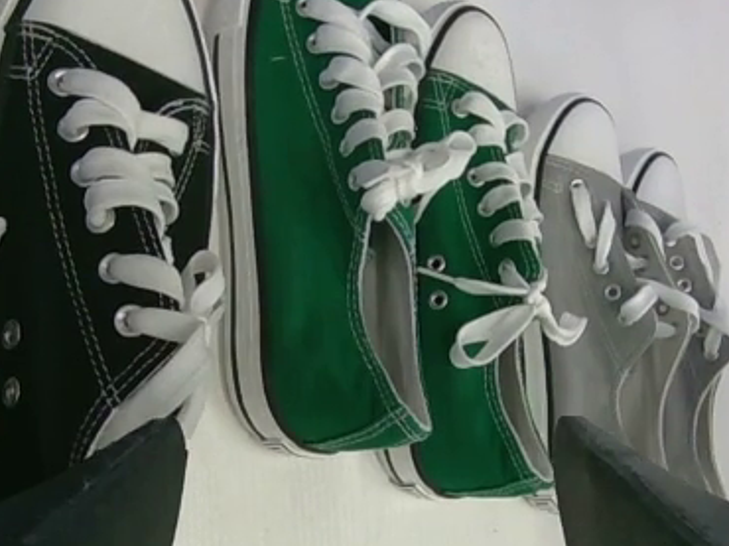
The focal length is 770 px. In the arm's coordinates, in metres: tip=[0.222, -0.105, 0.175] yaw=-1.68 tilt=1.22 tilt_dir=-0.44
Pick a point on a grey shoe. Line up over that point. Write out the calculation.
Grey shoe: at (676, 239)
Going straight down, the gripper lands at: (57, 468)
Offset right in the image ≈ 0.357 m
Offset up in the image ≈ 0.155 m
Image right, in the arm's axes = (cos(yaw), sin(yaw)) = (cos(-1.68), sin(-1.68)) = (-0.109, -0.994)
Image up, in the arm's axes = (-sin(yaw), cos(yaw)) = (0.994, -0.109)
Move = offset right × image right + offset up × image up = 0.357 × (-0.109, -0.994) + 0.155 × (0.994, -0.109) = (0.115, -0.372) m
Target = tip + move = (0.222, -0.105) + (0.115, -0.372) = (0.337, -0.477) m
Length of the move = √(0.115² + (-0.372)²) = 0.389 m
Lined up already (within 0.02 m)? 0.389 ≥ 0.02, so no
